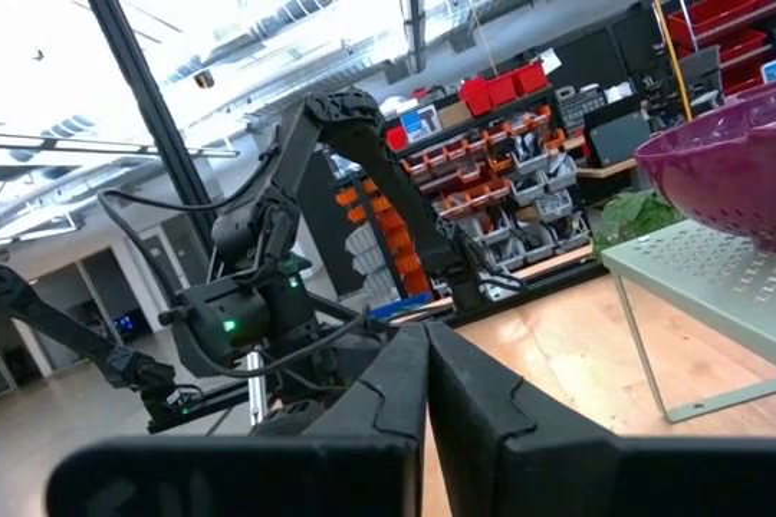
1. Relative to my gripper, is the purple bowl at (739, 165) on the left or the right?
I'm going with right.
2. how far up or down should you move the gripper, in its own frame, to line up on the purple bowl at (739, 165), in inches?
Move the gripper 1.0 in up.
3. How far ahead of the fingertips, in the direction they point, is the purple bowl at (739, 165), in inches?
Looks like 4.3 in.
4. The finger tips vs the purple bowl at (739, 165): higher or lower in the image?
In the image, the finger tips appear lower than the purple bowl at (739, 165).
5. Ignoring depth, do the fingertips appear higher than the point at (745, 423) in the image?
Yes.
